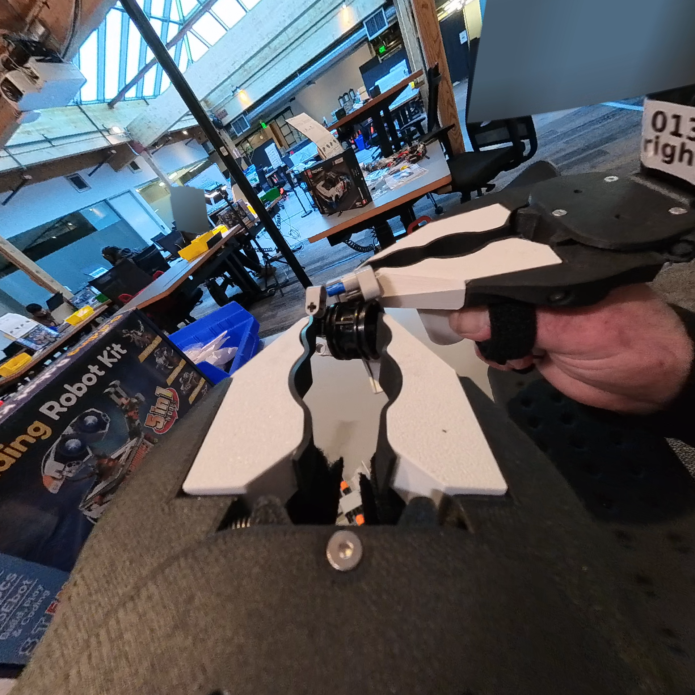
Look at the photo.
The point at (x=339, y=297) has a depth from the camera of 6 inches.
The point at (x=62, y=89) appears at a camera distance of 125 inches.
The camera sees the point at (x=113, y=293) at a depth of 102 inches.
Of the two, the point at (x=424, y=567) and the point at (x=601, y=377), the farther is the point at (x=601, y=377).
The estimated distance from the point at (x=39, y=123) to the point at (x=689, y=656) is 317 inches.
